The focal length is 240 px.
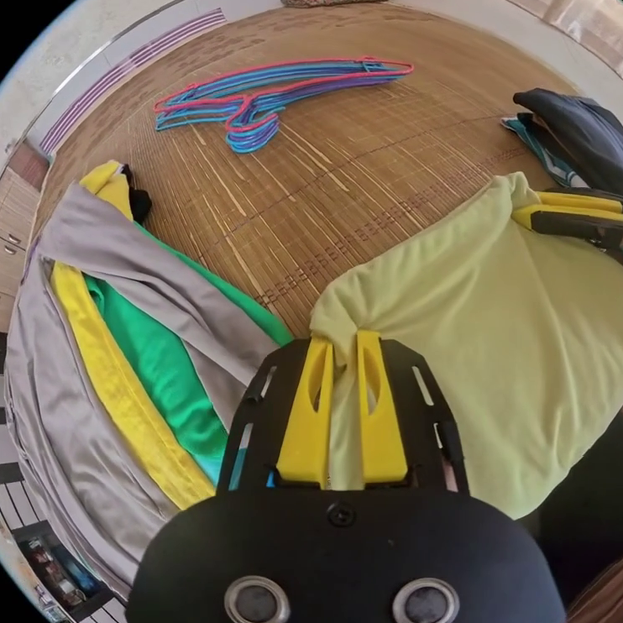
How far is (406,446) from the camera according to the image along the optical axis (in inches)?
2.39

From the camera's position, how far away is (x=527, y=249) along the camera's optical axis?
186 millimetres

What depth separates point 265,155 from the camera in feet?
0.92

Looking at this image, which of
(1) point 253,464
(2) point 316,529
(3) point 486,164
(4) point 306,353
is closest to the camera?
(2) point 316,529

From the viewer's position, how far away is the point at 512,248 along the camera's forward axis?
0.626 feet

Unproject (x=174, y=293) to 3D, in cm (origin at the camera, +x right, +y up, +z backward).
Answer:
(-13.4, 1.9, -21.4)

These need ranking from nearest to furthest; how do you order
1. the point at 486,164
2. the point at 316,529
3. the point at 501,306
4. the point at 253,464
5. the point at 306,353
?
the point at 316,529 → the point at 253,464 → the point at 306,353 → the point at 501,306 → the point at 486,164

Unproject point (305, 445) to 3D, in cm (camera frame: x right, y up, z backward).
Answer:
(-0.3, -4.1, -6.6)

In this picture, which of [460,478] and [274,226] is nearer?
[460,478]

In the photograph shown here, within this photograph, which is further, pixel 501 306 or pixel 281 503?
pixel 501 306

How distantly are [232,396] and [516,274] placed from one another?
0.977ft

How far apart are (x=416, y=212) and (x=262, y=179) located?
0.18 meters

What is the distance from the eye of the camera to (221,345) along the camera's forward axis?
0.20 meters

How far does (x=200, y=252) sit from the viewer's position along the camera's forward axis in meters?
0.26

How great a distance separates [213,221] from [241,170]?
8.0 centimetres

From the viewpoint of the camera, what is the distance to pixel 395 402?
2.98 inches

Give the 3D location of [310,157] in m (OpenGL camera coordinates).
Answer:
(-0.008, 0.192, -0.266)

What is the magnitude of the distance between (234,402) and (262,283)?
11.3 cm

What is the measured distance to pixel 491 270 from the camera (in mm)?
188

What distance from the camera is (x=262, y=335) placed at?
0.647ft

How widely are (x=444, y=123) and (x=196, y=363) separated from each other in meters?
0.45

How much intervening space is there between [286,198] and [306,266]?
0.09 metres

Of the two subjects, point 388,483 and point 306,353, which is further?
point 306,353
